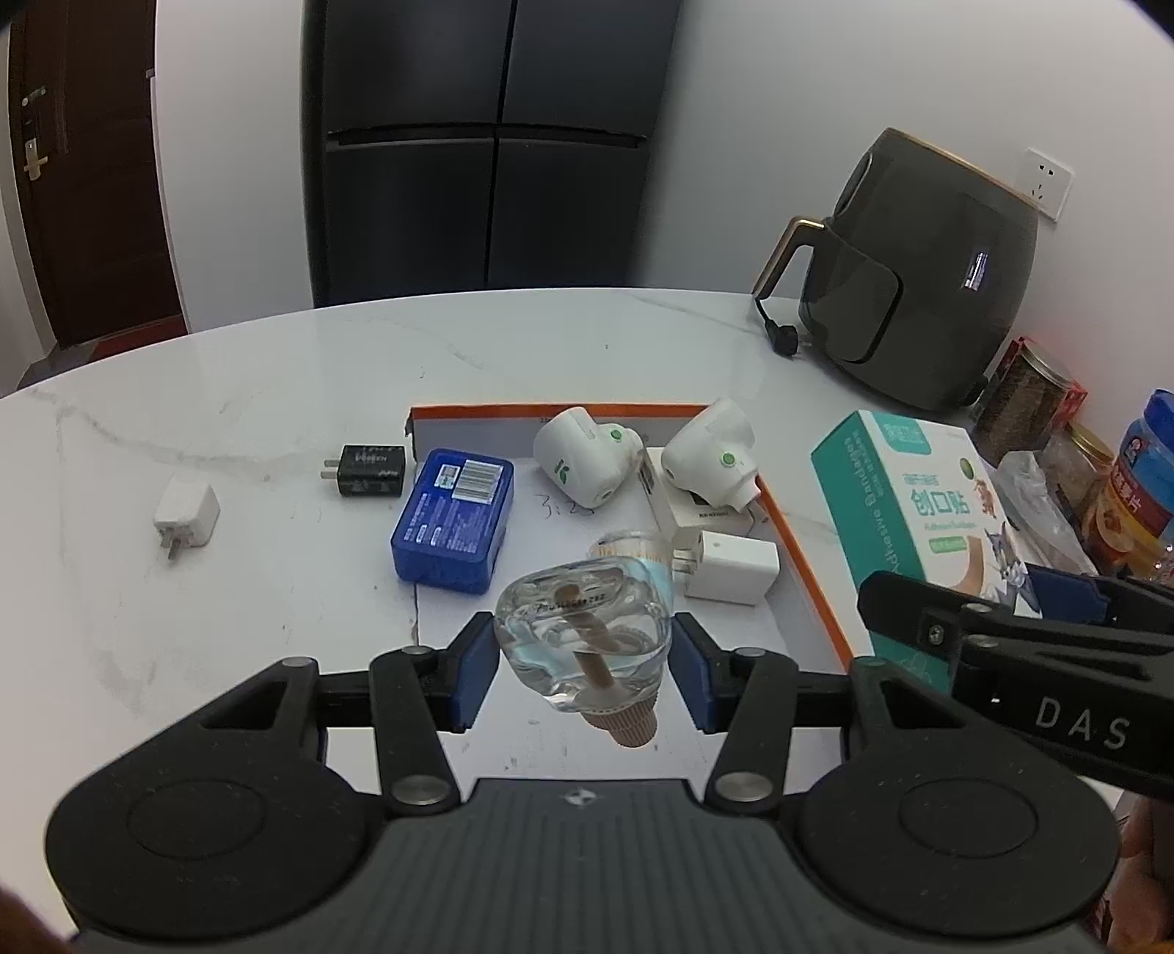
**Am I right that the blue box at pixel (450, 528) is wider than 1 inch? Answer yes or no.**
yes

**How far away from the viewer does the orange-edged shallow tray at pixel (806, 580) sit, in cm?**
30.9 centimetres

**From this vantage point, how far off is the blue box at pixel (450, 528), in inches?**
12.1 inches

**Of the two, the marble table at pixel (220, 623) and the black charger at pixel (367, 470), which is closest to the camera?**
the marble table

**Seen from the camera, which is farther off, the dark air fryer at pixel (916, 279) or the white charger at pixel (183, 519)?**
the dark air fryer

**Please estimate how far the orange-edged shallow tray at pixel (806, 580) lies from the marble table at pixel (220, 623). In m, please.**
0.357 metres

